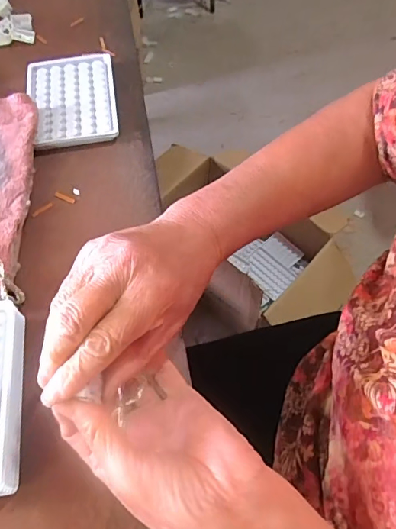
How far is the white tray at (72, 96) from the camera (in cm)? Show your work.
Endpoints: (26, 93), (113, 81)
Physical size ~ 9.5 cm
Apparent size = sqrt((113 - 26)**2 + (93 - 81)**2) = 88 px
Focal length ~ 450 px
Distance from the camera = focal length * physical size / apparent size = 450 * 9.5 / 88 = 48.6 cm
